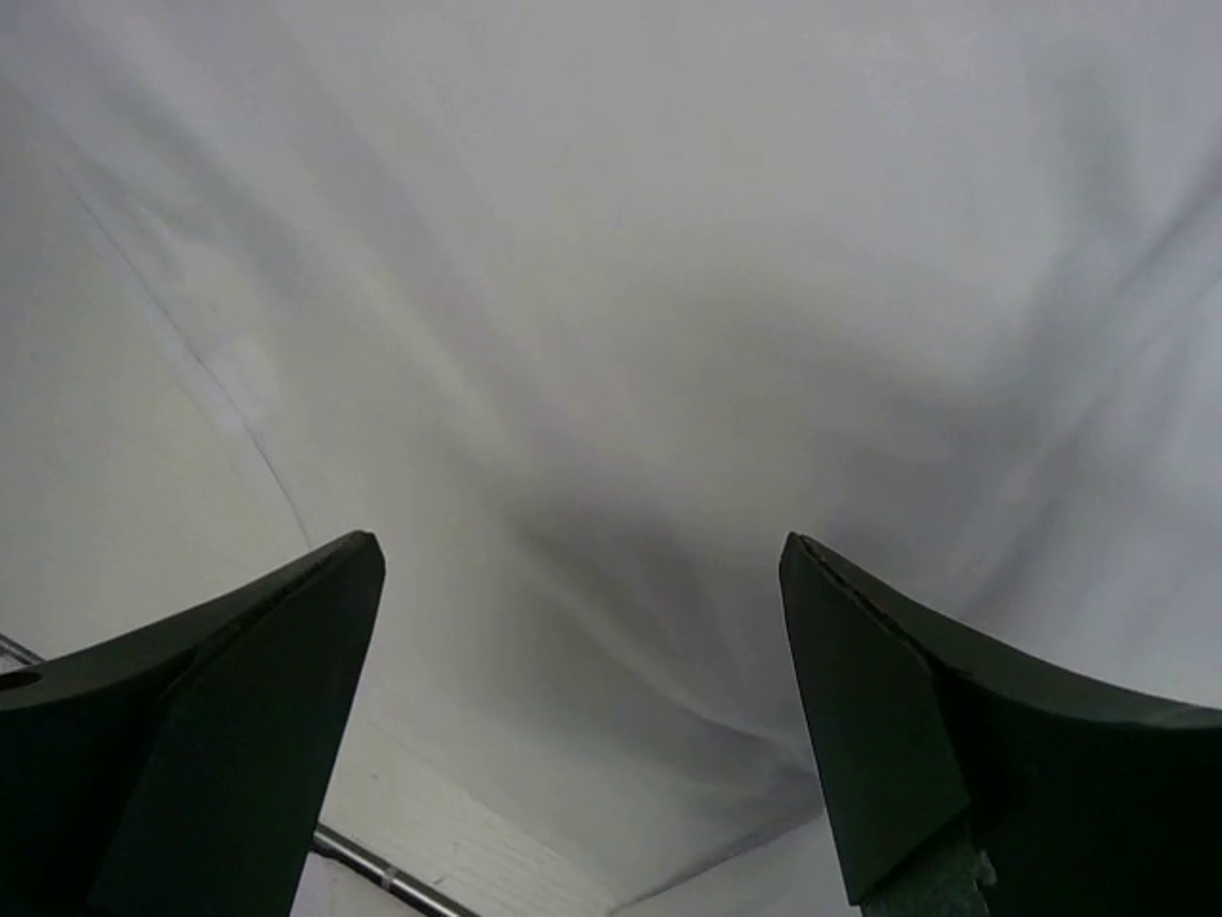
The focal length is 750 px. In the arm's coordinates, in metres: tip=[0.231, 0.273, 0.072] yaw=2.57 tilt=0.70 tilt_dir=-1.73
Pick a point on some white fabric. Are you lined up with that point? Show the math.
White fabric: pixel (569, 297)
Where the gripper would land if it went straight down: (655, 482)
Gap right in the image ≈ -0.023 m
Gap up in the image ≈ 0.048 m
Image right, in the arm's axes = (cos(yaw), sin(yaw)) = (cos(2.57), sin(2.57)) = (-0.841, 0.541)
Image up, in the arm's axes = (-sin(yaw), cos(yaw)) = (-0.541, -0.841)
Move = gap right × image right + gap up × image up = -0.023 × (-0.841, 0.541) + 0.048 × (-0.541, -0.841) = (-0.007, -0.053) m
Goal = tip + move = (0.231, 0.273) + (-0.007, -0.053) = (0.224, 0.220) m
Distance to move = √((-0.007)² + (-0.053)²) = 0.053 m
Lined up (within 0.02 m)? 0.053 ≥ 0.02, so no
